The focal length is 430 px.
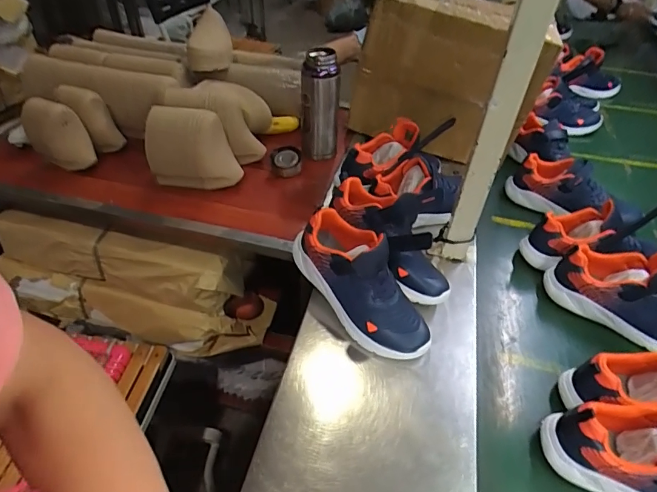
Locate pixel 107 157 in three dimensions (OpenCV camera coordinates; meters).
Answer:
(-0.492, -0.198, 0.956)

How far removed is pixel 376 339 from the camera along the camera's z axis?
0.626 m

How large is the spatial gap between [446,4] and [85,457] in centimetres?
97.7

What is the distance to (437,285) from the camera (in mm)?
666

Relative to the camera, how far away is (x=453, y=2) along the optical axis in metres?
0.927

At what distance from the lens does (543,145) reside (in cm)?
100.3

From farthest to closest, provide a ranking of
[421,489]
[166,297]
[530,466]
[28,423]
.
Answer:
[166,297], [530,466], [421,489], [28,423]

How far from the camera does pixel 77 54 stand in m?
1.069

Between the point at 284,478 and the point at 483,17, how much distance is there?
3.127ft

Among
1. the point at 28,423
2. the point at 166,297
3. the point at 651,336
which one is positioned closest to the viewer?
the point at 28,423

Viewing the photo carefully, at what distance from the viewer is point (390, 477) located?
0.514 meters

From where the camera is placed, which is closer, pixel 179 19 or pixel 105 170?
pixel 105 170

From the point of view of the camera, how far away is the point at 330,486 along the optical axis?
0.509 m

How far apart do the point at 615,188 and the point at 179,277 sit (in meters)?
1.115

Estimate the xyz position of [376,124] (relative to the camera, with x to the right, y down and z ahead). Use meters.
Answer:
(0.115, -0.291, 1.029)

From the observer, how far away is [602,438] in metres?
0.507

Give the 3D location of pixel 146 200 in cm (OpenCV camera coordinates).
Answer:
(-36.3, -9.0, 85.9)

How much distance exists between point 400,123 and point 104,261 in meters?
0.667

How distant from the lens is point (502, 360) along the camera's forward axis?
668 mm

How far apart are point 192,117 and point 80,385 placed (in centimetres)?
59.0

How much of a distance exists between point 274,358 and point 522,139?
84.7 cm

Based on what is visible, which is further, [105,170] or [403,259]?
[105,170]

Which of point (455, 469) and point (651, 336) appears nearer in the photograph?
point (455, 469)
